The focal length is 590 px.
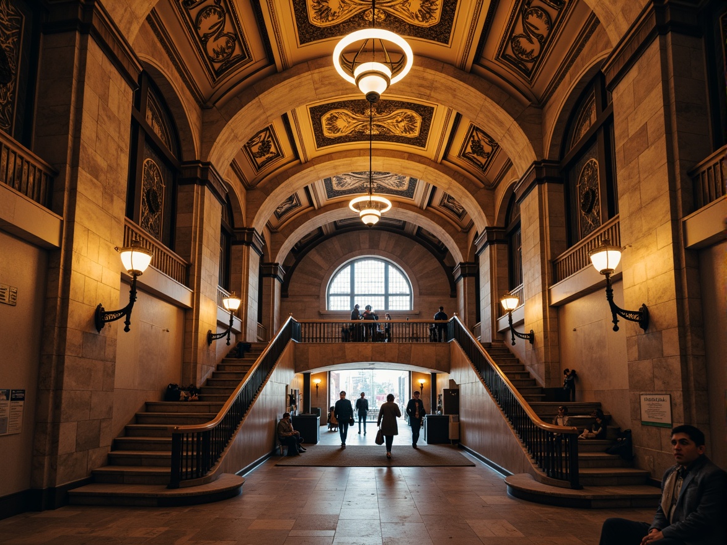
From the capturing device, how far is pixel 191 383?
12.6m

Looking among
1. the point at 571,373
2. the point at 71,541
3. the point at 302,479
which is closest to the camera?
the point at 71,541

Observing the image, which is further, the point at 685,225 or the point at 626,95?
the point at 626,95

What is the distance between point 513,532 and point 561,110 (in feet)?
31.0

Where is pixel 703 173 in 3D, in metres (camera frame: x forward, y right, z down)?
(7.47, 4.27, -1.25)

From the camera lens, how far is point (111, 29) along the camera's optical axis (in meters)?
8.29

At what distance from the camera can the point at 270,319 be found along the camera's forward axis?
22811 mm

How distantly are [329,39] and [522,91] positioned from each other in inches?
179

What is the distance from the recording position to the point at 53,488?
6.99 m

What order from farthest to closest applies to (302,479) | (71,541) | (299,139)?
(299,139)
(302,479)
(71,541)

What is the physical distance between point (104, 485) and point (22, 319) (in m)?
2.48

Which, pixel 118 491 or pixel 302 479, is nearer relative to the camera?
pixel 118 491

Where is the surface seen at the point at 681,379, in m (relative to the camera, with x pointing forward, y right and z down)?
(7.22, 3.86, 1.31)

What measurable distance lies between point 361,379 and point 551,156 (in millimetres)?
20211

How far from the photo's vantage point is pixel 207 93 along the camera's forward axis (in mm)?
13498

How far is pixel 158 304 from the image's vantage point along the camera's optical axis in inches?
449

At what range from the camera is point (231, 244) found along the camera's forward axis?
737 inches

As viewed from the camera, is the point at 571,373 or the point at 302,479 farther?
the point at 571,373

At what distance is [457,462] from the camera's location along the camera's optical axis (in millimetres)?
12243

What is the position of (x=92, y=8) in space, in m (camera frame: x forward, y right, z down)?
(7.82, -3.56, -3.47)

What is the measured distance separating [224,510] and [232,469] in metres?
2.45

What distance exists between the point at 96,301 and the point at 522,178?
1016 centimetres

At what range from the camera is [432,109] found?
639 inches
